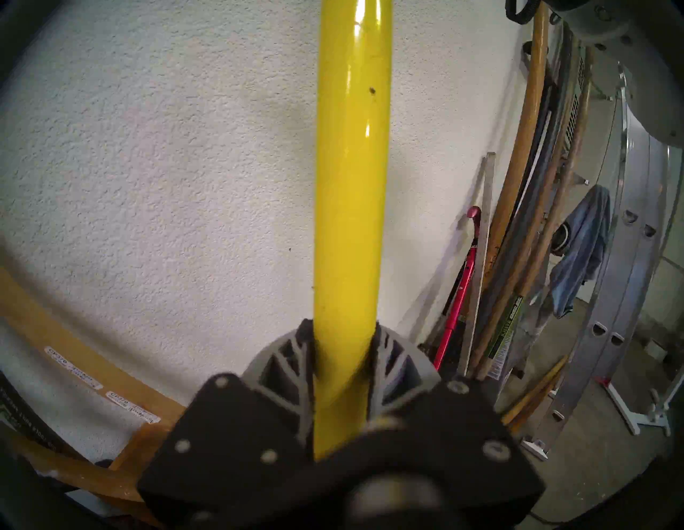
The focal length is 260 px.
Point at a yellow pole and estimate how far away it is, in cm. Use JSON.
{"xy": [354, 56], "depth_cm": 8.7}
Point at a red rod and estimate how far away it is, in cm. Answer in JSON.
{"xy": [473, 212], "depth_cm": 54.9}
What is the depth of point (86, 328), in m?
0.198
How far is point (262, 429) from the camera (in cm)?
6.1
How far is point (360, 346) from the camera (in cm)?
11.4
